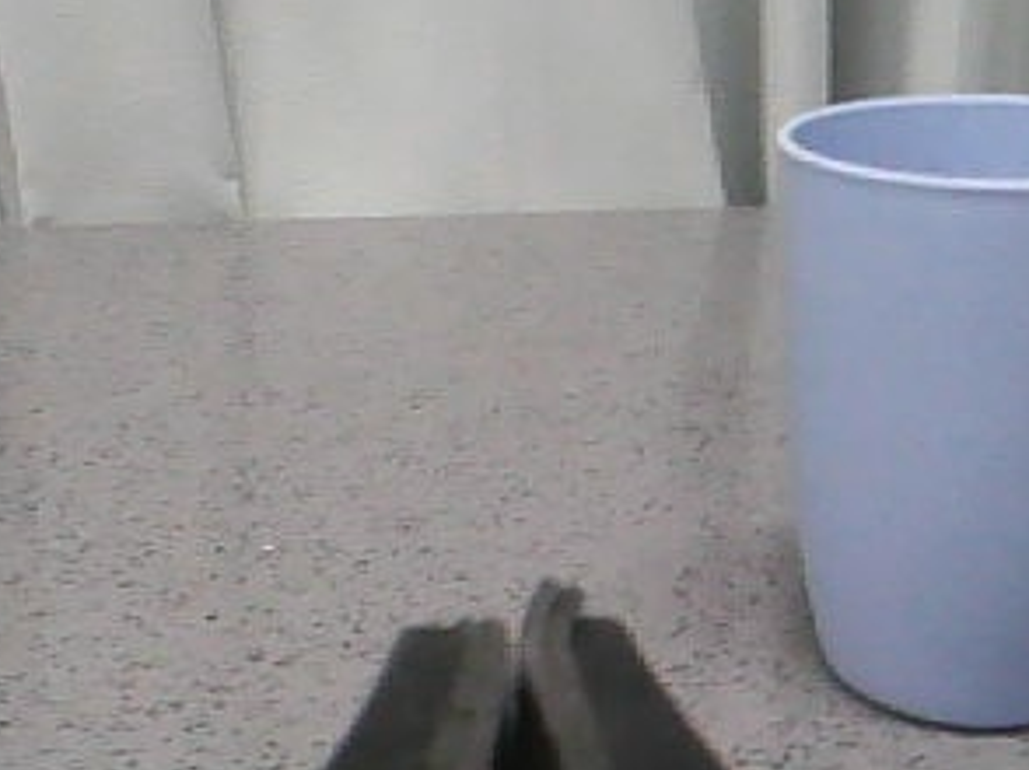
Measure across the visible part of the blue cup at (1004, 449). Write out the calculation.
Physical span ≈ 12.2 cm
Edge pixels: (1004, 96), (1004, 726)
Span in the image = 726 - 96 = 630 px
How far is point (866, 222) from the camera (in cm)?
28.6
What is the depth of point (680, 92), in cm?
68.3
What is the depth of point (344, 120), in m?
0.688
